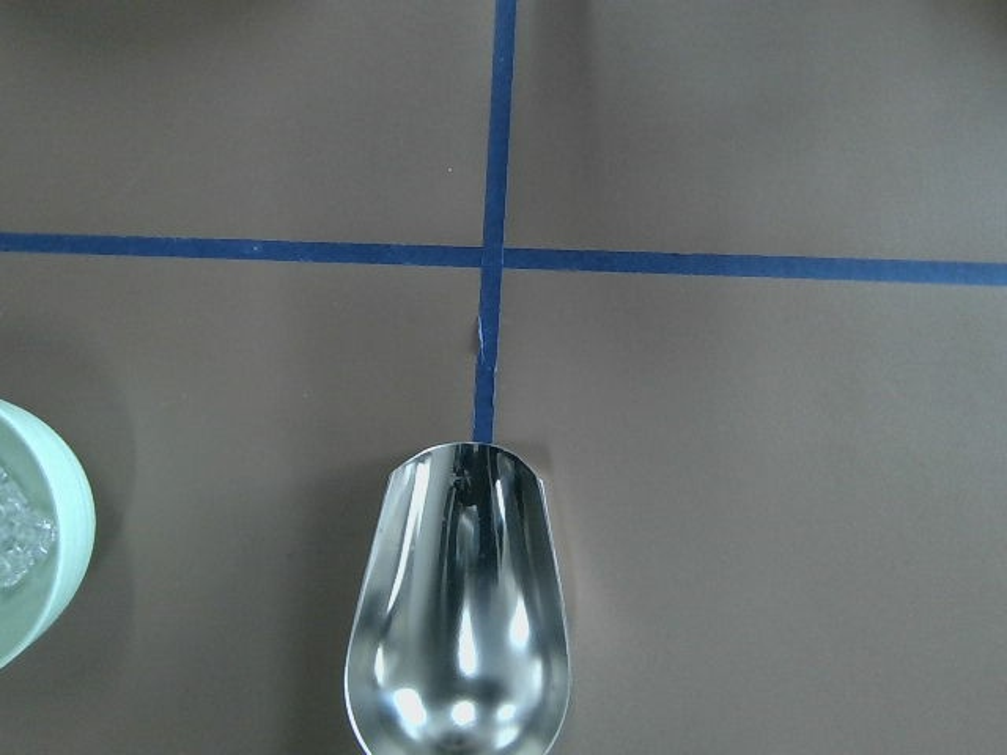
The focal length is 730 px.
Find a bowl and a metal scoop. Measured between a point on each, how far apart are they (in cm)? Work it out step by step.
Bowl: at (36, 456), depth: about 34.4 cm
Metal scoop: at (457, 659), depth: about 32.4 cm
Gap across the image: about 21.9 cm
Depth gap = 34.4 - 32.4 = 2.0 cm
Total distance = sqrt(gap across the image^2 + depth gap^2) = sqrt(21.9^2 + 2.0^2) = 22.0 cm
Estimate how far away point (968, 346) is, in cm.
32.9
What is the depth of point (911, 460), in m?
0.332
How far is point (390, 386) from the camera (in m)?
0.358
